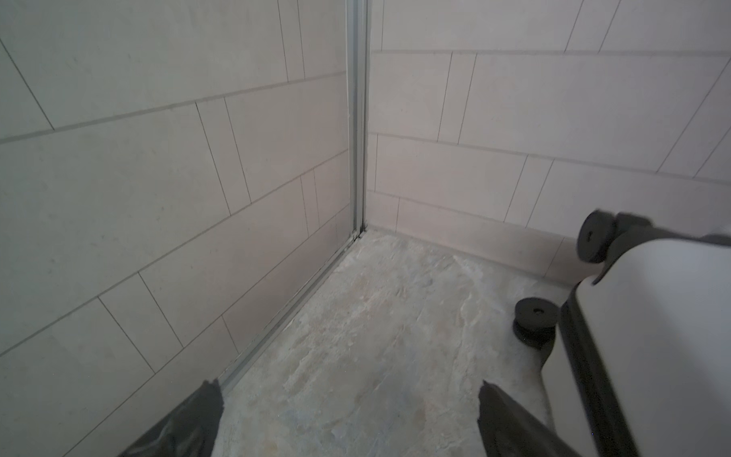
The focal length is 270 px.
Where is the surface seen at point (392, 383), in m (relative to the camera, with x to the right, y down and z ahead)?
(0.036, 0.197, 0.360)

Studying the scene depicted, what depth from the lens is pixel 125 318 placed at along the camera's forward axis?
0.827ft

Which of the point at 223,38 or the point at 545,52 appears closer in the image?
the point at 223,38

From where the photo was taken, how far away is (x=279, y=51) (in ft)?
1.16

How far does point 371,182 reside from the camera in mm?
651

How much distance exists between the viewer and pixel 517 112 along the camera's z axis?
0.47 metres

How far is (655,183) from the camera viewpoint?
437 millimetres

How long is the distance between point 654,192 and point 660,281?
11.59 inches

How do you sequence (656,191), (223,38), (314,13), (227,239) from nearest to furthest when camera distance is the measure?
(223,38), (227,239), (314,13), (656,191)

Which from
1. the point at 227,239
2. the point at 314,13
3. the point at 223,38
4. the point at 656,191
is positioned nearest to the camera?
the point at 223,38

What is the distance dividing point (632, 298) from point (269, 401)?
1.307 ft

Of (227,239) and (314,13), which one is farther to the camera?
(314,13)

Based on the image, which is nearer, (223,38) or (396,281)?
(223,38)

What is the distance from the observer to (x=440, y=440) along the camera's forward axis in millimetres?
308

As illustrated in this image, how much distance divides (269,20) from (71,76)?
0.22 m

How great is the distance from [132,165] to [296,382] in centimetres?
30.1

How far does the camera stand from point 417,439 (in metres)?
0.31

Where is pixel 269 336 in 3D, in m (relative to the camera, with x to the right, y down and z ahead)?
(-0.154, 0.162, 0.416)

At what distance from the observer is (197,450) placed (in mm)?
73

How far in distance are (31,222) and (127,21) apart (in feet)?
0.54

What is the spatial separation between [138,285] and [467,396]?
0.41 metres

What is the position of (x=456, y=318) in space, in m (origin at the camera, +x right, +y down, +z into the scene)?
(0.151, 0.142, 0.456)

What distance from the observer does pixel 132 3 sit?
21.3cm
